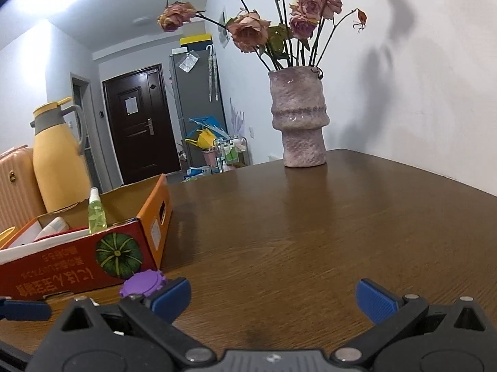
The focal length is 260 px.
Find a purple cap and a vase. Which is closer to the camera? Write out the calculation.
Purple cap: at (145, 283), depth ≈ 22.4 cm
Vase: at (299, 110), depth ≈ 52.3 cm
Depths: 22.4 < 52.3
Closer: purple cap
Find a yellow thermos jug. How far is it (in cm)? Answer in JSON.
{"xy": [60, 162], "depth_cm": 41.2}
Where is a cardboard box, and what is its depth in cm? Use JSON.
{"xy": [101, 259], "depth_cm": 23.3}
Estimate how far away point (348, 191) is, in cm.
42.1
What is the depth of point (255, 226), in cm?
34.5
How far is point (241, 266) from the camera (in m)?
0.27
